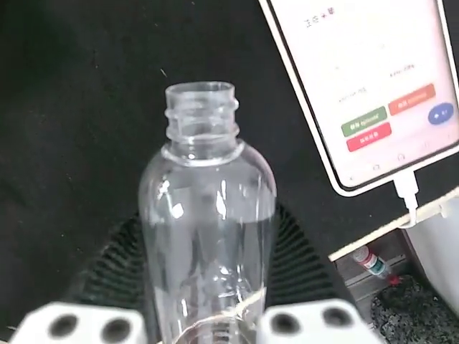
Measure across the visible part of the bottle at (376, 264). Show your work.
Actual span ≈ 7.6 cm
Endpoints: (370, 273), (382, 259)
Span in pixels = √((382 - 370)² + (273 - 259)²) = 18 px
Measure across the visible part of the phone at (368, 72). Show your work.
Actual span ≈ 7.7 cm
Endpoints: (299, 100), (449, 41)
Span in pixels = √((449 - 299)² + (100 - 41)²) = 161 px
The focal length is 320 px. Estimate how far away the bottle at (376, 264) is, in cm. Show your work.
Depth = focal length · actual span / span in pixels = 320 · 7.6 / 18 = 135.1 cm
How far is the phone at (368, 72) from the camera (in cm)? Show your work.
Depth = focal length · actual span / span in pixels = 320 · 7.7 / 161 = 15.3 cm
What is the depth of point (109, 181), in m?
0.181
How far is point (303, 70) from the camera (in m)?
0.159
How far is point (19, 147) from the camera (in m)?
0.172
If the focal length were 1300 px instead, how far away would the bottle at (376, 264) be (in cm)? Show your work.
Depth = focal length · actual span / span in pixels = 1300 · 7.6 / 18 = 548.9 cm
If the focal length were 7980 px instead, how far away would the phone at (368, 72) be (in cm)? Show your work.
Depth = focal length · actual span / span in pixels = 7980 · 7.7 / 161 = 381.7 cm
